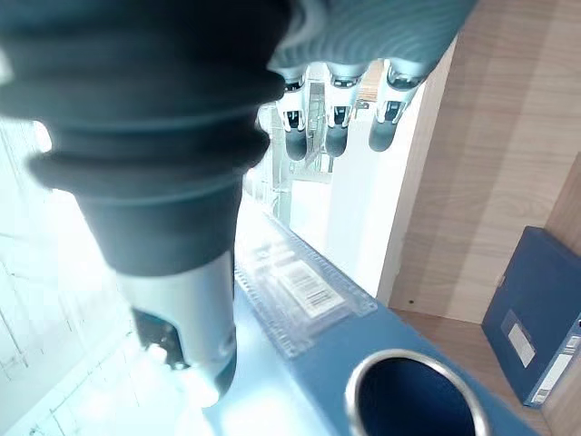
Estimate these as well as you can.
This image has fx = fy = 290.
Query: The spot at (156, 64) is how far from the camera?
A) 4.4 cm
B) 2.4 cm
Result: A)
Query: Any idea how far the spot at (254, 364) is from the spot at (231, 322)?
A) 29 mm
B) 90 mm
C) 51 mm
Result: A)
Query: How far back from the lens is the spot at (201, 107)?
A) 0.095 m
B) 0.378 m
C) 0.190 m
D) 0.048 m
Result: D)
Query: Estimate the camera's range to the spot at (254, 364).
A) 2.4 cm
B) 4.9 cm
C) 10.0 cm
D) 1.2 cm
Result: C)
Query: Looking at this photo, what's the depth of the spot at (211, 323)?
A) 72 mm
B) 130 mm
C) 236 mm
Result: A)
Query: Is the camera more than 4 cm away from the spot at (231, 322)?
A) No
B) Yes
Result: B)
